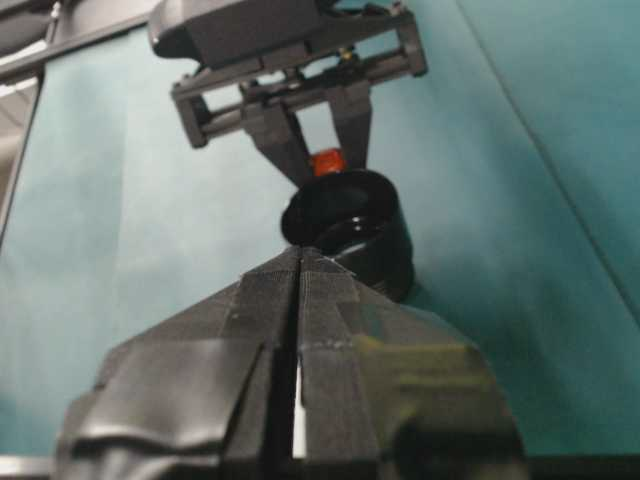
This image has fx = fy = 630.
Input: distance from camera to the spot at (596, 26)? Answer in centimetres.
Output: 53.1
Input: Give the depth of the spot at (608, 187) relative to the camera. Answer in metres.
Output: 0.425
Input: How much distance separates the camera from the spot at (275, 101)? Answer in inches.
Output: 13.7
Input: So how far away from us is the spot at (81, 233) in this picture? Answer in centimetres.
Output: 54.8
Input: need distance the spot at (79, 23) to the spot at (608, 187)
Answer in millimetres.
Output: 721
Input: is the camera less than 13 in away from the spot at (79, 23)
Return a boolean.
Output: False
